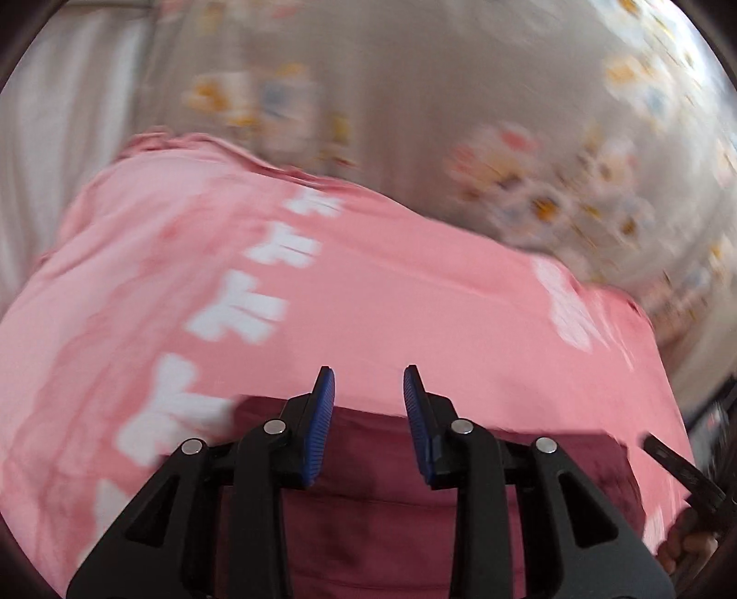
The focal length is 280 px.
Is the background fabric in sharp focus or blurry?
Blurry
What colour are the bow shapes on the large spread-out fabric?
White
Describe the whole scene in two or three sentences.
A black two-fingered gripper is held over a folded maroon cloth, which lies on a pink fabric with white bow shapes. Behind it is a greyish fabric printed with flowers. Part of another black device and a hand can be seen at the right edge.
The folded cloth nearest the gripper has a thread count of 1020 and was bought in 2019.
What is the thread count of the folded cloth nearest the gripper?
1020
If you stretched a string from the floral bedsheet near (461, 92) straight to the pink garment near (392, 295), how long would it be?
378 mm.
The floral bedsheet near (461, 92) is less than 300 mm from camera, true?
No.
